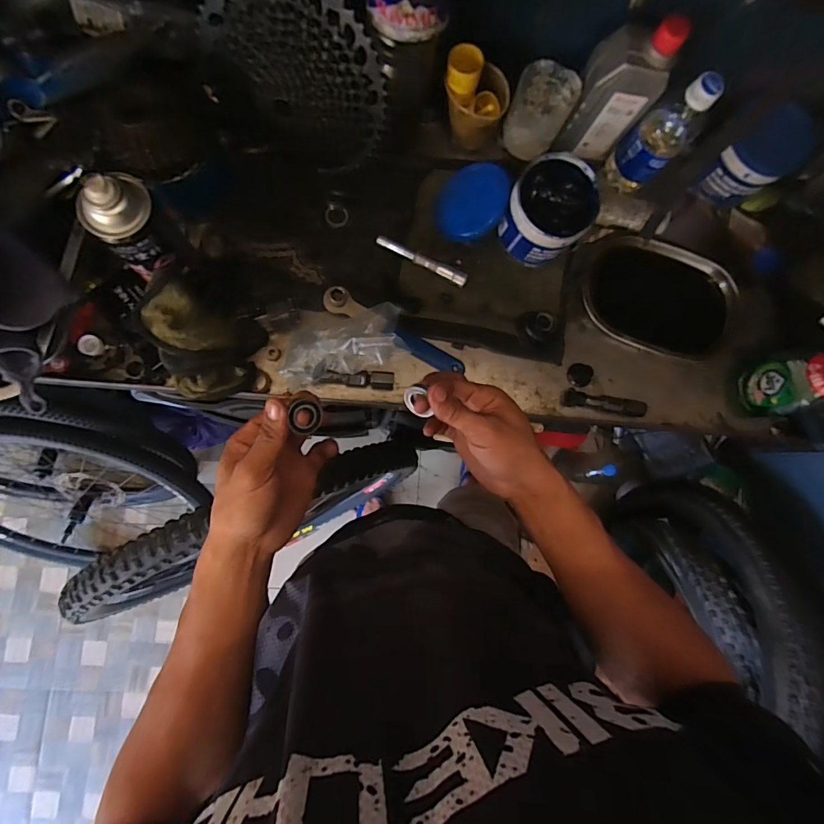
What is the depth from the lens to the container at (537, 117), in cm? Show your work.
Opposite edges: (560, 65), (514, 158)
Actual size across the view ≈ 13.2 cm
Size in the image = √((560 − 514)² + (158 − 65)²) = 104 px
Focal length ≈ 440 px
Distance from the camera = focal length × actual size ÷ size in the image = 440 × 13.2 ÷ 104 = 55.8 cm
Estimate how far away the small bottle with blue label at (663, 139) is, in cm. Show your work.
Opposite edges: (609, 183), (723, 78)
Actual size across the view ≈ 19.0 cm
Size in the image = √((723 − 609)² + (183 − 78)²) = 155 px
Distance from the camera = focal length × actual size ÷ size in the image = 440 × 19.0 ÷ 155 = 53.9 cm
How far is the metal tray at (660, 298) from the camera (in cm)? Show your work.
Opposite edges: (586, 275), (730, 323)
Actual size across the view ≈ 20.2 cm
Size in the image = √((730 − 586)² + (323 − 275)²) = 152 px
Distance from the camera = focal length × actual size ÷ size in the image = 440 × 20.2 ÷ 152 = 58.5 cm
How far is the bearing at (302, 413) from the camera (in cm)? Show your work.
Opposite edges: (305, 397), (305, 436)
Actual size across the view ≈ 3.1 cm
Size in the image = 436 − 397 = 39 px
Distance from the camera = focal length × actual size ÷ size in the image = 440 × 3.1 ÷ 39 = 35.0 cm
